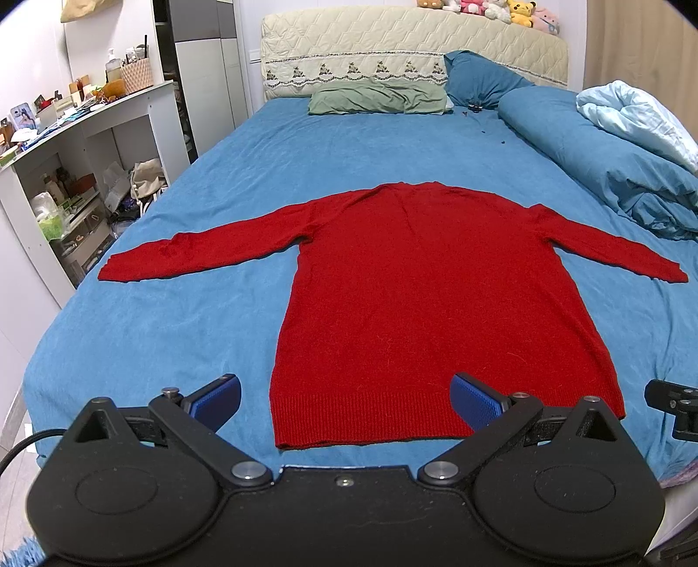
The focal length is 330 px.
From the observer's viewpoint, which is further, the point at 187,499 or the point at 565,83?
the point at 565,83

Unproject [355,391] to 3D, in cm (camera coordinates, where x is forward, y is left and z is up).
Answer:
(33.8, -0.9, -9.3)

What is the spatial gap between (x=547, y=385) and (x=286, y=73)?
1980 millimetres

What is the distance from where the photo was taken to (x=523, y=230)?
55.0cm

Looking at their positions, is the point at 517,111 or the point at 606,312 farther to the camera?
the point at 517,111

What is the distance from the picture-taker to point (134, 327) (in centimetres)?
41.1

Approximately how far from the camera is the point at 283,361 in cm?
36.9

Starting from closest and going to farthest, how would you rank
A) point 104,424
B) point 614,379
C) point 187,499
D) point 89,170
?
point 187,499 < point 104,424 < point 614,379 < point 89,170

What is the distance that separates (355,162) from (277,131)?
466 millimetres

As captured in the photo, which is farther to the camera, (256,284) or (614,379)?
(256,284)

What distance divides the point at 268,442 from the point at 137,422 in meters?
0.241

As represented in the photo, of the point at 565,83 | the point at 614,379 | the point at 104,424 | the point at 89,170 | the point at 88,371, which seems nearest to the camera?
the point at 104,424

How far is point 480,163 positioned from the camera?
819mm

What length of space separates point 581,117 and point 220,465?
1.203 meters

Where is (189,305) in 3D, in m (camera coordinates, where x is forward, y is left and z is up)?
(0.451, 0.237, -0.002)

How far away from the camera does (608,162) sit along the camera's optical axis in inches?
22.49

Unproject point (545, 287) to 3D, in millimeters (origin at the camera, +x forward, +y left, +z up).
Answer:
(427, -301, 24)

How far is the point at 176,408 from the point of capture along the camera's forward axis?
86mm

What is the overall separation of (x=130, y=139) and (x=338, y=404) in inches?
52.25

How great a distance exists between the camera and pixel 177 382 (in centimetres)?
35.3

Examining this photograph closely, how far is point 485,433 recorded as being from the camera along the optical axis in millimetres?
74

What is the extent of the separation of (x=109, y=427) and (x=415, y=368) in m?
0.324

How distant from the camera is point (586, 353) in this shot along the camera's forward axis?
0.336 m
